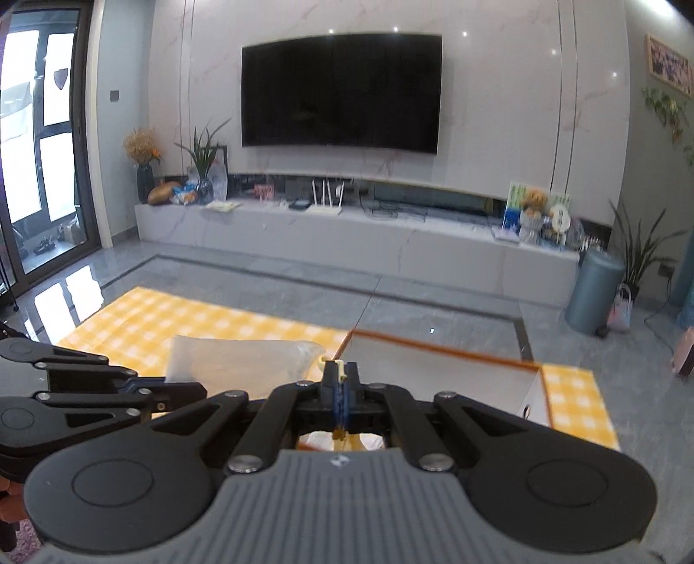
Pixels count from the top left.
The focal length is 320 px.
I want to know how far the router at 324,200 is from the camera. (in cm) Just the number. 195.5
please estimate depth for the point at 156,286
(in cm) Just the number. 171.2
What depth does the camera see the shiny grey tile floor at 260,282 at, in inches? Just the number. 69.5
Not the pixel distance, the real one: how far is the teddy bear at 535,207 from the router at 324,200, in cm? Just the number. 126.3
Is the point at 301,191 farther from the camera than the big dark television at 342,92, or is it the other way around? point at 301,191
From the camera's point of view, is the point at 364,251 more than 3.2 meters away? No.
